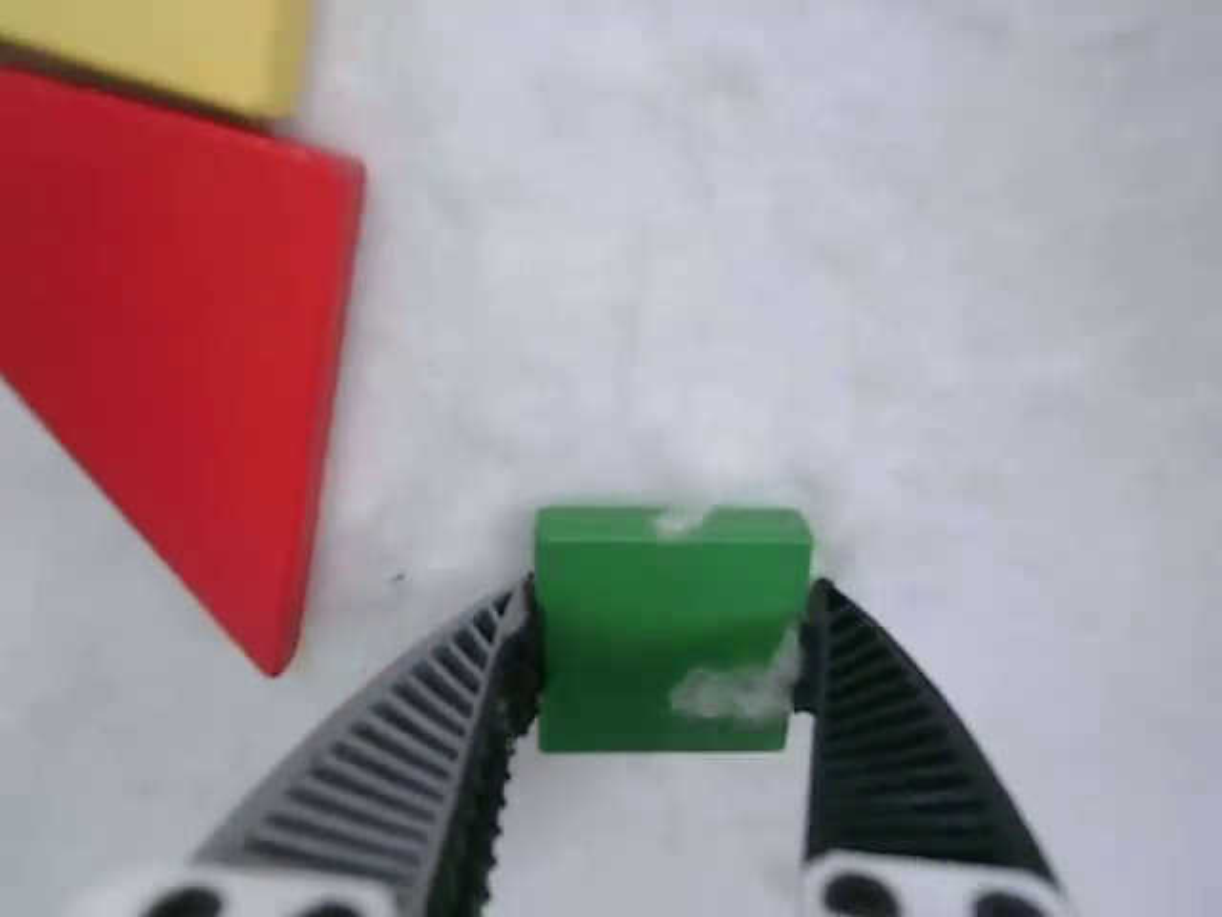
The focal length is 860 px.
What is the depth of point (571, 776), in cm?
13.3
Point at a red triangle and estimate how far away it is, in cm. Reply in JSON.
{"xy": [176, 247], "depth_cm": 9.2}
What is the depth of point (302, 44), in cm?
9.0
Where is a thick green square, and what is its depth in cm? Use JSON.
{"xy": [673, 612], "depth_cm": 10.8}
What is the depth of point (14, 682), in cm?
13.0
